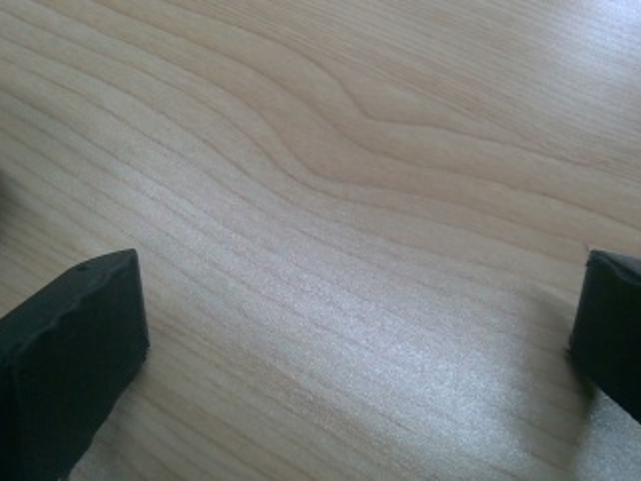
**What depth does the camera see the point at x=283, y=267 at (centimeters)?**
Around 10.7 centimetres.

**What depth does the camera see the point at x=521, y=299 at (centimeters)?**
Around 10.3 centimetres.

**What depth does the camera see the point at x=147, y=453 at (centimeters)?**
Around 8.9 centimetres.

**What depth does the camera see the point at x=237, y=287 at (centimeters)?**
Around 10.5 centimetres.

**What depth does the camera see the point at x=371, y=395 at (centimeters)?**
Around 9.4 centimetres.

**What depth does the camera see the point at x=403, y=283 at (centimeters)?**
Around 10.5 centimetres.

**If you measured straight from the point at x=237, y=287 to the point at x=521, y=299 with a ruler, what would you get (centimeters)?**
Around 6.8 centimetres.

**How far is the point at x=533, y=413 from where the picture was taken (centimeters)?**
Around 9.2 centimetres.

